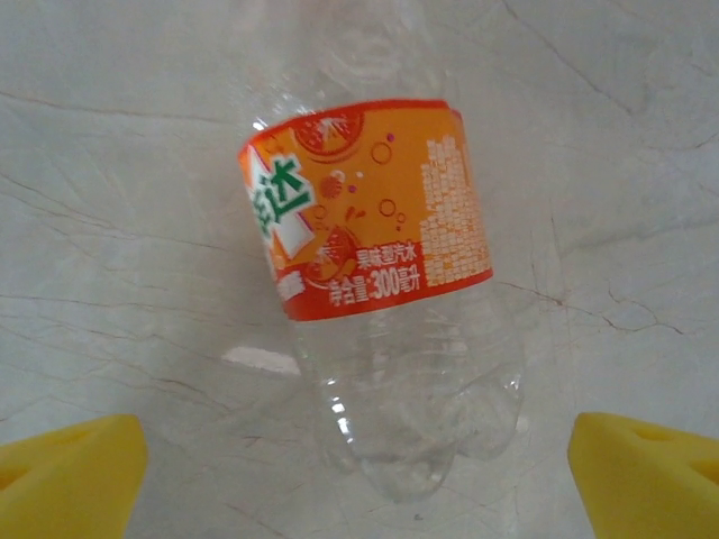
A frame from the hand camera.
how far should the hand go to the side and up or down to be in front of the orange-red label at column 365, row 201
Right: 0.1 inches, up: 1.8 inches
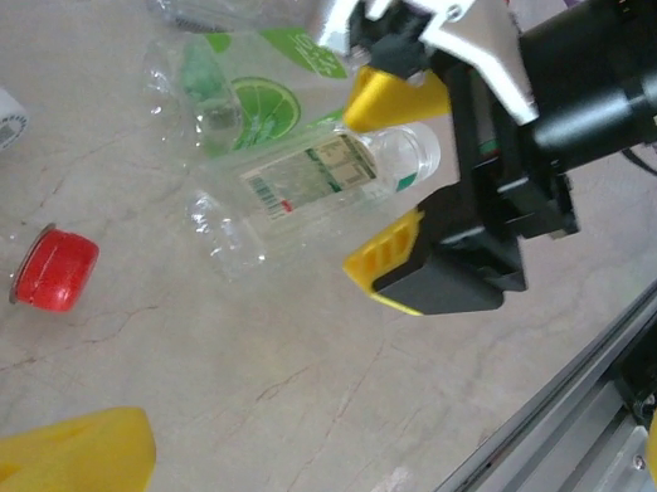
how far should the hand go to the side and up or down to be in front of the green label at column 295, row 43
Left: 2.2 inches, up: 2.1 inches
